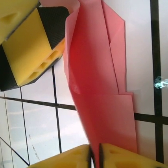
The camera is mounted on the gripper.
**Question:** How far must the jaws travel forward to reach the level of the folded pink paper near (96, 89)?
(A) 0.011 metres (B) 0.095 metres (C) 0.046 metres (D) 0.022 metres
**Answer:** (D)

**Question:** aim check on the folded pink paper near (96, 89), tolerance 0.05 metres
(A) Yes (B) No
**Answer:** (A)

